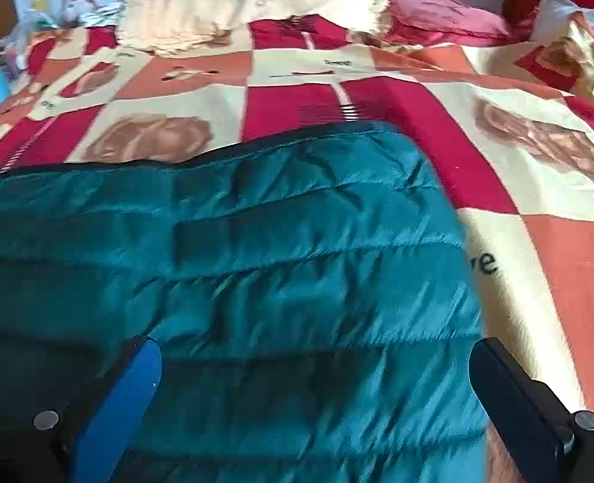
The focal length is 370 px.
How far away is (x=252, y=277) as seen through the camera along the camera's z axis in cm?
17.0

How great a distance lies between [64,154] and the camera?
45.5 cm

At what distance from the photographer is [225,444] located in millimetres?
131

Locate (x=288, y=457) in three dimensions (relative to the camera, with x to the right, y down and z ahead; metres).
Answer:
(-0.004, 0.084, 0.127)

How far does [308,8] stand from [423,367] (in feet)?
3.156

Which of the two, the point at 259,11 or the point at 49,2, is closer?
the point at 259,11

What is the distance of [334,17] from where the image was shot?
2.754 feet

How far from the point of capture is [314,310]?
15.7 cm

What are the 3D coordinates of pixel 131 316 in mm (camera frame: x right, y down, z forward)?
(-78, 35, 160)

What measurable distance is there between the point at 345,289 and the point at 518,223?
21.9 centimetres

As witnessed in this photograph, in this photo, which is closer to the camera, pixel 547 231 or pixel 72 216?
pixel 72 216

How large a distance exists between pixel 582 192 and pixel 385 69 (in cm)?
49.4

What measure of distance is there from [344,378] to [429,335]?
0.138 ft

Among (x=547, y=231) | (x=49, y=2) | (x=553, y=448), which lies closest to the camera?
(x=553, y=448)

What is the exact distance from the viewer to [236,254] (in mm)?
179

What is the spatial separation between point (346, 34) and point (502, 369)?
911 mm

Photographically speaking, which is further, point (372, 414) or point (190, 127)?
point (190, 127)

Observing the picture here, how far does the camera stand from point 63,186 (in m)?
0.215

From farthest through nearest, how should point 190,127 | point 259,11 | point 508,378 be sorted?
point 259,11
point 190,127
point 508,378

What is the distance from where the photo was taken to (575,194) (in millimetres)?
321

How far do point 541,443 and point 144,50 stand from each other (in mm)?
1068

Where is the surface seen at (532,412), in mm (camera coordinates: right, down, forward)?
(55, 41, 69)

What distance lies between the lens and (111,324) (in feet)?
0.514
